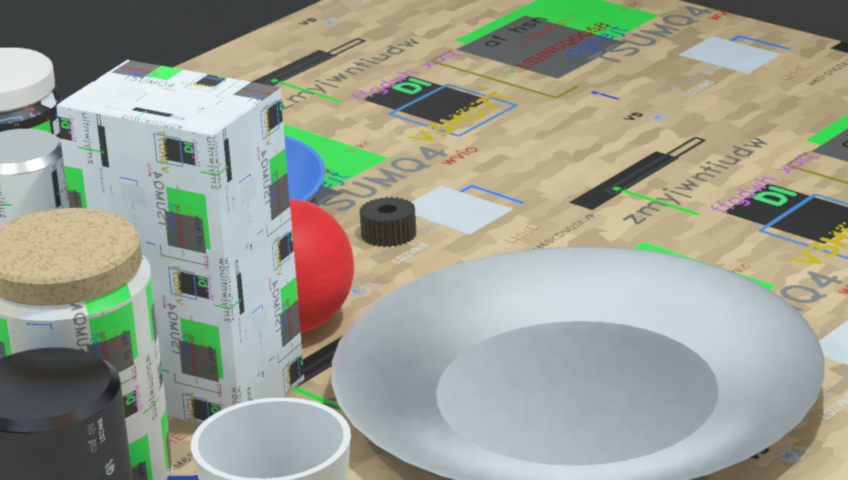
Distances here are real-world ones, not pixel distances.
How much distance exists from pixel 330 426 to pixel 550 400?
0.199 m

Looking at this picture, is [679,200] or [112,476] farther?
[679,200]

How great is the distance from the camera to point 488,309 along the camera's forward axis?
4.479ft

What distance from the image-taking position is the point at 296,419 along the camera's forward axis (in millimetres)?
1131

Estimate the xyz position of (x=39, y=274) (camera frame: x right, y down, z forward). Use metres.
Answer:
(-0.184, 0.016, 1.146)

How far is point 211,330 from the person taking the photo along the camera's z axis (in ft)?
4.108

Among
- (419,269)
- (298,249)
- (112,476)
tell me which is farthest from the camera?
(419,269)

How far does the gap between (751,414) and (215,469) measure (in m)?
0.314

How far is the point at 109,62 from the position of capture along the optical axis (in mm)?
3833

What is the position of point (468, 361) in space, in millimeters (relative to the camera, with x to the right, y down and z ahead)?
(25, 67, 1326)

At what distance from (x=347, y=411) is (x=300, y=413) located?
0.120 meters

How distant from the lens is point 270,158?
124.8 centimetres

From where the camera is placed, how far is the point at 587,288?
4.520ft

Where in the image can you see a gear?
(388,222)

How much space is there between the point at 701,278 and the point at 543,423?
158 millimetres

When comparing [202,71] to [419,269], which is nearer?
[419,269]

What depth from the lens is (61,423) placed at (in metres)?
1.088

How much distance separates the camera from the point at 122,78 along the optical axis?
49.73 inches
